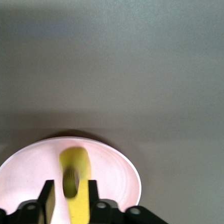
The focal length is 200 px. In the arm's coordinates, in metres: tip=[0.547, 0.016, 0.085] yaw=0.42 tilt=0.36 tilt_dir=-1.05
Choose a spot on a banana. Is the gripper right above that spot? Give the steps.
Banana: at (76, 171)
Going straight down, the gripper lands at: (71, 185)
Gap right in the picture ≈ 0.004 m
Gap up in the picture ≈ -0.001 m
Picture right, in the arm's axes = (cos(yaw), sin(yaw)) = (cos(0.42), sin(0.42)) = (0.913, 0.408)
Picture up, in the arm's axes = (-sin(yaw), cos(yaw)) = (-0.408, 0.913)
Move = gap right · picture right + gap up · picture up = 0.004 · (0.913, 0.408) + (-0.001) · (-0.408, 0.913) = (0.004, 0.001) m
Target = tip + move = (0.547, 0.016) + (0.004, 0.001) = (0.551, 0.017) m
Distance to move = √(0.004² + 0.001²) = 0.004 m
Lined up (within 0.02 m)? 0.004 < 0.02, so yes
